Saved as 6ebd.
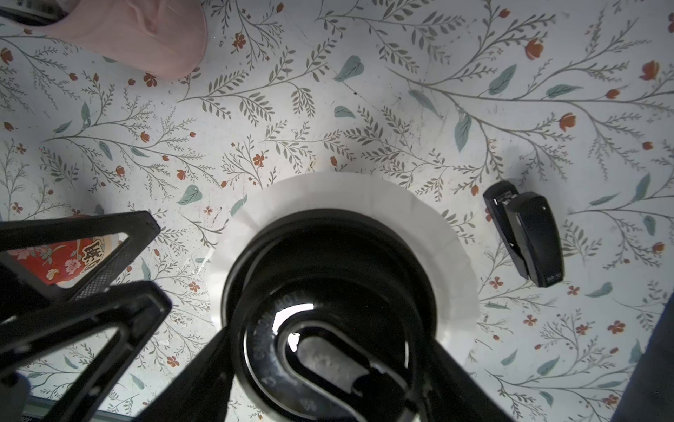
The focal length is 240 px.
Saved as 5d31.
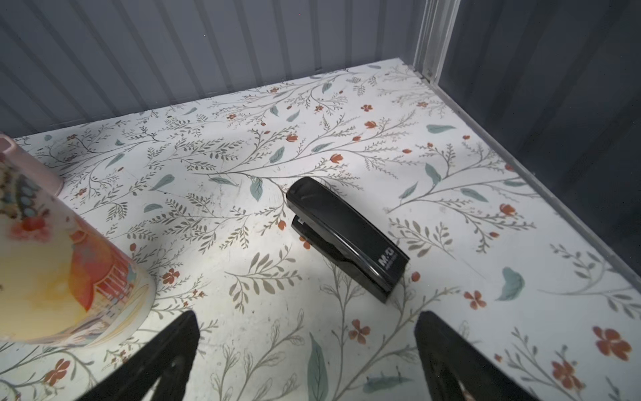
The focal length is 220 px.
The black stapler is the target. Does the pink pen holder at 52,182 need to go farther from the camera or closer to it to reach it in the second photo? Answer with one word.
closer
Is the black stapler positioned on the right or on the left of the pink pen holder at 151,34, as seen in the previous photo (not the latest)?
right
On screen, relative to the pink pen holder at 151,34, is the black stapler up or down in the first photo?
down
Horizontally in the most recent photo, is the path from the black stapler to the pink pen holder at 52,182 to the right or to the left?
left
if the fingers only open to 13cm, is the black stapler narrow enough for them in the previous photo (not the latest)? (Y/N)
Y
